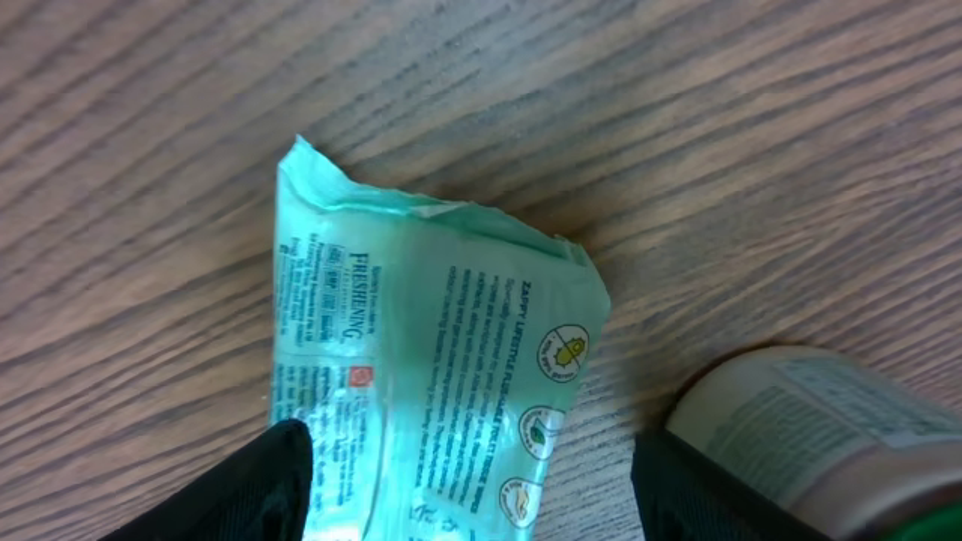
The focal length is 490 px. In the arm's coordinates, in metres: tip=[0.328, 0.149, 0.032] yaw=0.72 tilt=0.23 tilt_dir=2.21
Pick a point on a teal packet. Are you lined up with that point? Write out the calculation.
Teal packet: pixel (442, 307)
Going straight down, the gripper lands at: (475, 416)
Gap right in the picture ≈ -0.007 m
Gap up in the picture ≈ 0.025 m
Picture right, in the arm's axes = (cos(yaw), sin(yaw)) = (cos(0.72), sin(0.72)) = (0.752, 0.659)
Picture up, in the arm's axes = (-sin(yaw), cos(yaw)) = (-0.659, 0.752)
Move = gap right × picture right + gap up × picture up = -0.007 × (0.752, 0.659) + 0.025 × (-0.659, 0.752) = (-0.022, 0.014) m
Target = tip + move = (0.328, 0.149) + (-0.022, 0.014) = (0.306, 0.163) m
Length of the move = √((-0.022)² + 0.014²) = 0.026 m
Lined up (within 0.02 m)? 0.026 ≥ 0.02, so no
